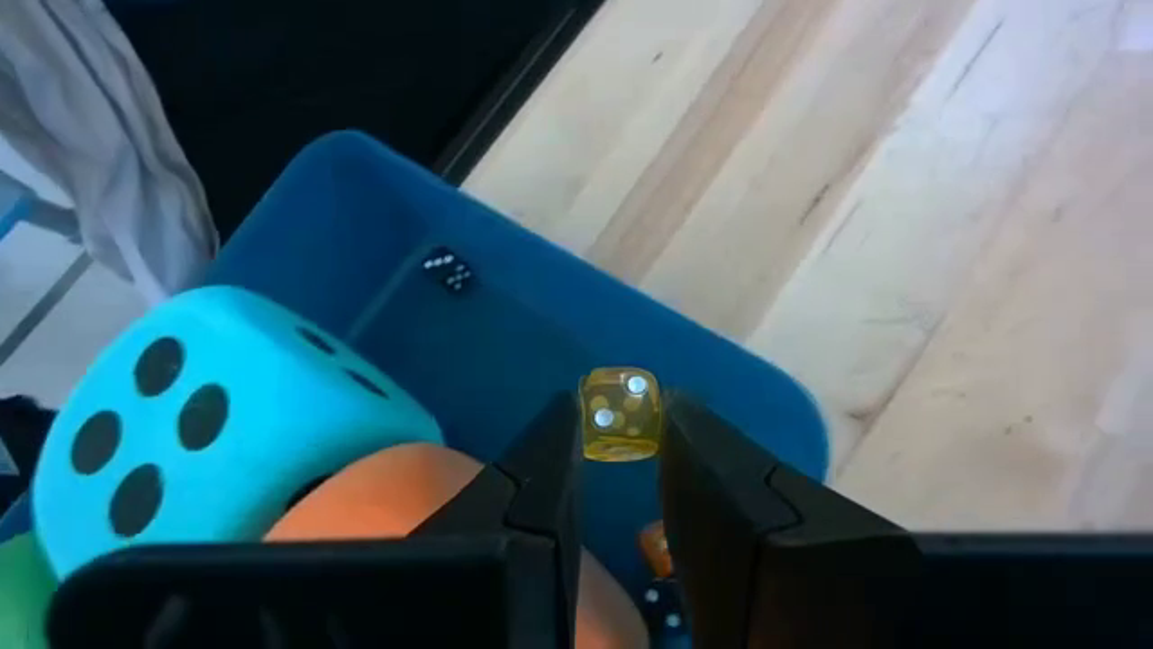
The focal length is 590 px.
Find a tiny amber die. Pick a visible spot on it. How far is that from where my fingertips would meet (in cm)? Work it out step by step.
Where the fingertips would meet: at (629, 421), depth: about 10.9 cm
Tiny amber die: at (622, 422), depth: about 10.0 cm
Forward = object depth - fingertip depth = 10.0 - 10.9 = -0.9 cm
Right of the fingertips: about -0.2 cm
Down from the fingertips: about -0.1 cm
Distance = sqrt(forward^2 + right^2 + down^2) = sqrt((-0.9)^2 + (-0.2)^2 + (-0.1)^2) = 0.9 cm
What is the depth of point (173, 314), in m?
0.17
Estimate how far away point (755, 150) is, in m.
0.22
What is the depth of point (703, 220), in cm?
21.7
